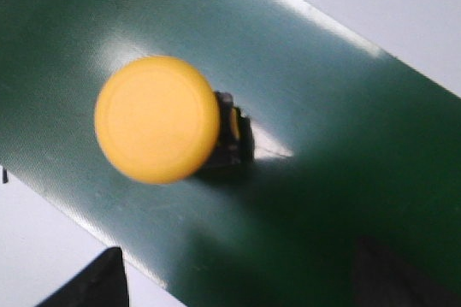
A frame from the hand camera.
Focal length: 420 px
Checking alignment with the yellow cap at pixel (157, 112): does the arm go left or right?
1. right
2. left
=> 2. left
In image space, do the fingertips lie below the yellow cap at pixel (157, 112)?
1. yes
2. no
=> 1. yes
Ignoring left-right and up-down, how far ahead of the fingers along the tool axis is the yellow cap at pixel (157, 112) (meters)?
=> 0.021 meters
